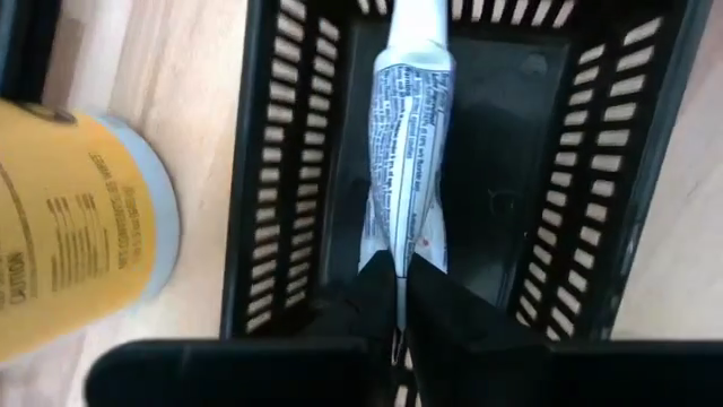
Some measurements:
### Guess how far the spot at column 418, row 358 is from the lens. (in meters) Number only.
0.084

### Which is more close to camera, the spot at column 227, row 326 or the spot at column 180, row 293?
spot at column 227, row 326

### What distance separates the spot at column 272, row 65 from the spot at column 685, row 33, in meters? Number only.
0.106

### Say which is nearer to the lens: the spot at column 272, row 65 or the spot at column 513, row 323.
spot at column 513, row 323

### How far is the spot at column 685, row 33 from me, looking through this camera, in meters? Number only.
0.082

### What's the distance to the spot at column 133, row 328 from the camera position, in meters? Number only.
0.205

